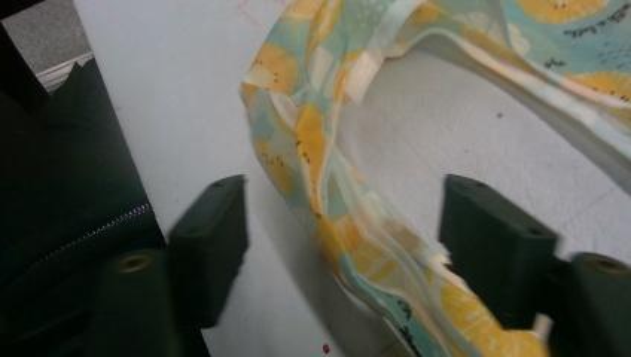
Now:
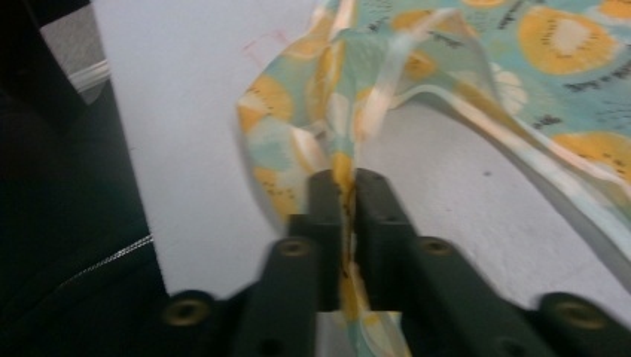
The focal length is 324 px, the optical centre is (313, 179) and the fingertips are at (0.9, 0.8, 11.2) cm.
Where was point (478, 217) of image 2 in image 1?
[496, 156]
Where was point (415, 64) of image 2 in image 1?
[419, 13]
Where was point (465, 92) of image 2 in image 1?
[472, 37]
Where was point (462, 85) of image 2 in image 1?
[468, 30]
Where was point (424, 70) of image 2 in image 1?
[429, 17]
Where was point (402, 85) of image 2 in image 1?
[407, 33]
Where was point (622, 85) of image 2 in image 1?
[620, 28]
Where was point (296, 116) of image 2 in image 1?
[301, 76]
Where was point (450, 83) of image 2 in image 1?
[457, 27]
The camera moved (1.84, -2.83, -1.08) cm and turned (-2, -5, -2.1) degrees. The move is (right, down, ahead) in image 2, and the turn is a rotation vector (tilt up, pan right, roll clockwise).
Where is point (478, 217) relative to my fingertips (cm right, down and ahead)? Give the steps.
Match in image 1: (496, 156)
Lens distortion: small
Corrected for the turn = (496, 156) rotated by (2, 5, 2.1) degrees = (537, 151)
Parallax in y = 151 - 217 = -66 px
Pixels from centre = 151 - 179 = -28 px
Depth = (focal length * move down - pixels from centre * move ahead) / parallax = (324 * (-2.83) - (-28) * (-1.08)) / (-66) = (-916.92 - 30.24) / (-66) = -947.16 / (-66) = 14.4 cm
Right of the camera = (x - centre x) * depth / focal length = (478 - 313) * 14.4 / 324 = 7.3 cm
Down from the camera = (y - centre y) * depth / focal length = (217 - 179) * 14.4 / 324 = 1.7 cm
From the fingertips = (right, down, depth) - fingertips = (7.3, 1.7, 14.4) - (0.9, 0.8, 11.2) = (6.4, 0.9, 3.2) cm
Between the fingers? no
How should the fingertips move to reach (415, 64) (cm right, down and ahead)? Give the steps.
Match in image 1: (419, 13)
Lens distortion: small
Corrected for the turn = (419, 13) rotated by (2, 5, 2.1) degrees = (460, -3)
Parallax in y = -3 - 64 = -67 px
Pixels from centre = -3 - 179 = -182 px
Depth = (focal length * move down - pixels from centre * move ahead) / parallax = (324 * (-2.83) - (-182) * (-1.08)) / (-67) = (-916.92 - 196.56) / (-67) = -1113.48 / (-67) = 16.6 cm
Right of the camera = (x - centre x) * depth / focal length = (415 - 313) * 16.6 / 324 = 5.2 cm
Down from the camera = (y - centre y) * depth / focal length = (64 - 179) * 16.6 / 324 = -5.9 cm
From the fingertips = (right, down, depth) - fingertips = (5.2, -5.9, 16.6) - (0.9, 0.8, 11.2) = (4.3, -6.7, 5.4) cm
Between the fingers? no
